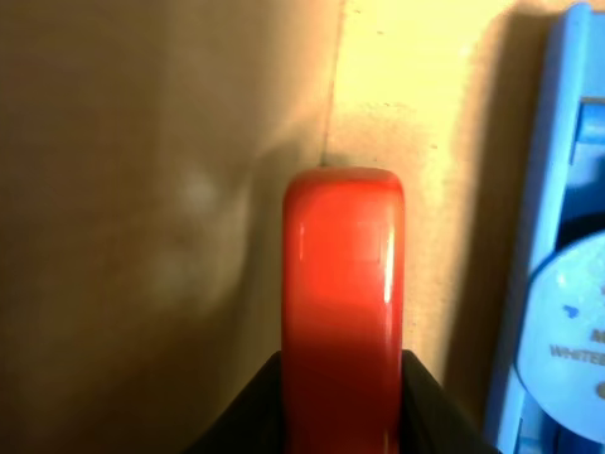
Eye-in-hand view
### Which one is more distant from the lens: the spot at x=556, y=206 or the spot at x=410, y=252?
The spot at x=410, y=252 is the farther one.

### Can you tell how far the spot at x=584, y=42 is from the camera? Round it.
8 centimeters or so.

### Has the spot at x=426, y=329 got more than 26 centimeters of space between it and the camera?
No.

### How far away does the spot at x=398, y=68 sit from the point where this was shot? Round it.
It's 11 centimeters away.

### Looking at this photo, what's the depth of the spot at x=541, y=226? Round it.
Maybe 9 centimeters.

